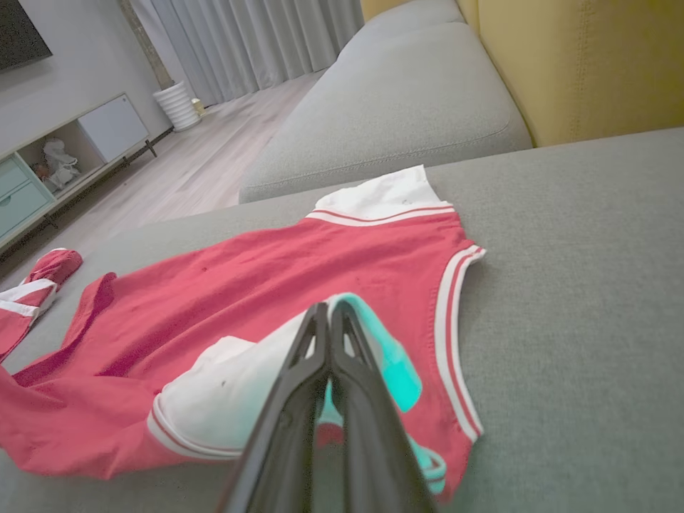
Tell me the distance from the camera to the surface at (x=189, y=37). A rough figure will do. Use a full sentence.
The surface at (x=189, y=37) lies at roughly 12 feet from the camera.
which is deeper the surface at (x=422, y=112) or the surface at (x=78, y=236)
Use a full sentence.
For the surface at (x=422, y=112) versus the surface at (x=78, y=236), the deeper object is the surface at (x=78, y=236).
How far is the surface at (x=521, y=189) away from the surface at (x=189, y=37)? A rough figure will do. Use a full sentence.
The distance separating the surface at (x=521, y=189) and the surface at (x=189, y=37) is roughly 14 feet.
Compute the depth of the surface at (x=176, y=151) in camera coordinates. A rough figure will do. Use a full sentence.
The distance between the lens and the surface at (x=176, y=151) is 9 feet.
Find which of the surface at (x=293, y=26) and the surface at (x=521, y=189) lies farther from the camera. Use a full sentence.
Measured from the camera, the farther of the surface at (x=293, y=26) and the surface at (x=521, y=189) is the surface at (x=293, y=26).
